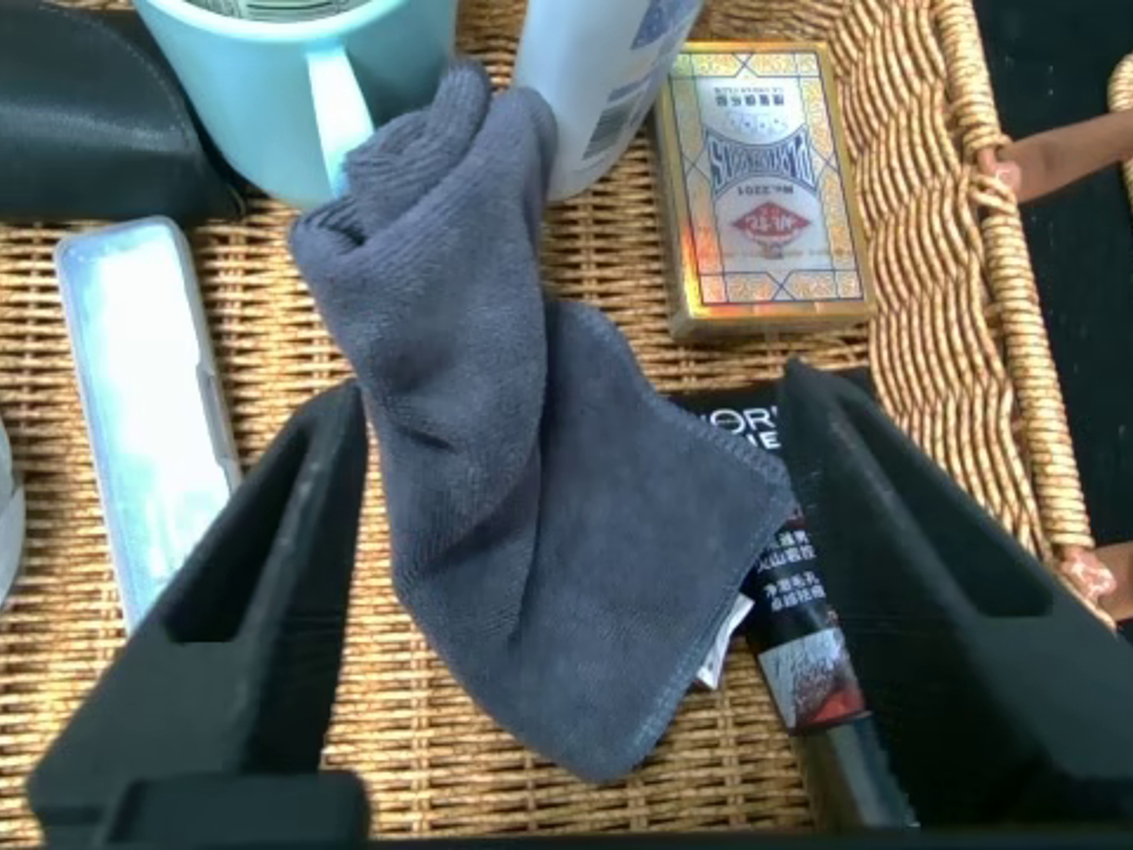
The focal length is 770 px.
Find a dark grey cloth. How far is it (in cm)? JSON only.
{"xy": [588, 511], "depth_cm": 20.4}
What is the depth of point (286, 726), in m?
0.08
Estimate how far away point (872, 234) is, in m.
0.24
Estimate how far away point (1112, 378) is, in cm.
26.7
